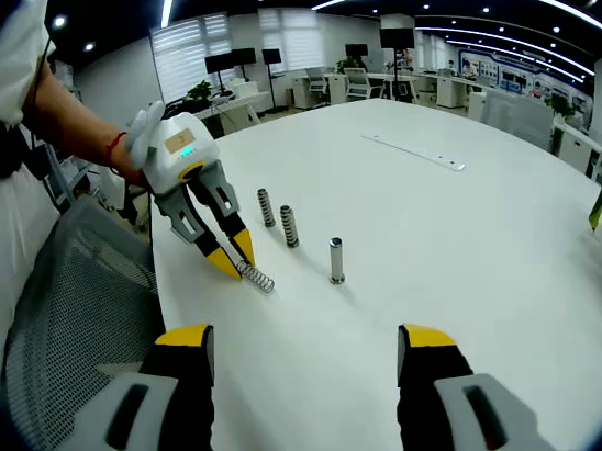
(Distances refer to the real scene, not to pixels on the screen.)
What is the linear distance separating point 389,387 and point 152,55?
5.114m

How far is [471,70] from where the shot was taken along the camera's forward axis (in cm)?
381.2

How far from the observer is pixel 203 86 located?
2.559 m

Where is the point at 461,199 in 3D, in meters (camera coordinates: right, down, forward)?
(0.278, -0.044, 0.329)

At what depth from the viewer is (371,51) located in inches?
185.70

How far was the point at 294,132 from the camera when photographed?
71.9cm

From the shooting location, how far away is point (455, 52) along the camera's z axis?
4.710 m

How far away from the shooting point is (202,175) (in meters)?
0.237

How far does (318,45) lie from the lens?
4.223 m

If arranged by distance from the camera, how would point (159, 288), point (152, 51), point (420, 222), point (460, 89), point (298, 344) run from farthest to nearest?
point (460, 89) > point (152, 51) > point (420, 222) > point (159, 288) > point (298, 344)

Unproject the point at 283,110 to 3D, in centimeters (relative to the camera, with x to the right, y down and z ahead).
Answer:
(-38.5, -252.3, 462.4)

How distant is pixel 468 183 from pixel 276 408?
472mm

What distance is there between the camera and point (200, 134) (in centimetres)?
17.7

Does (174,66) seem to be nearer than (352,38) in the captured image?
Yes

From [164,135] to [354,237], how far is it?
0.824ft

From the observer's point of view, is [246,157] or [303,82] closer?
[246,157]

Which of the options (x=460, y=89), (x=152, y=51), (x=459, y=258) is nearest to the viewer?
(x=459, y=258)

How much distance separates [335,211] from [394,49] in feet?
12.279

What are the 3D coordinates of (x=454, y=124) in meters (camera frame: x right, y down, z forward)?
(0.583, -0.384, 0.681)

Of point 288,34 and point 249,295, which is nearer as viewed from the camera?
point 249,295

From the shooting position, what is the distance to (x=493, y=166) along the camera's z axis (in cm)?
40.8

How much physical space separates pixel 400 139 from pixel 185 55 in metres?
4.699

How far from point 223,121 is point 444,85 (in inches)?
184.58
